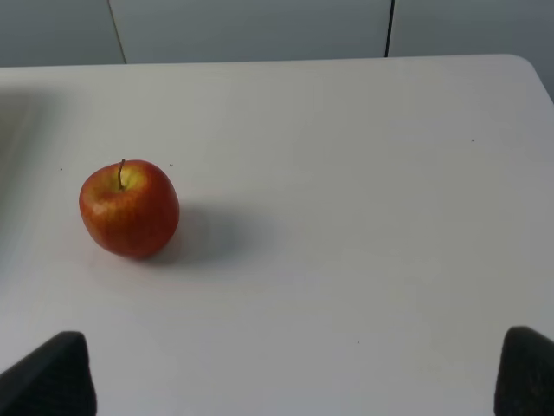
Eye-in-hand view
closest between the spot at pixel (301, 188) and the spot at pixel (391, 48) ... The spot at pixel (301, 188).
farther one between the spot at pixel (182, 208) and the spot at pixel (94, 78) ... The spot at pixel (94, 78).
the spot at pixel (98, 159) or the spot at pixel (493, 317) in front ... The spot at pixel (493, 317).
lens-to-spot at pixel (64, 24) distance ... 760mm.
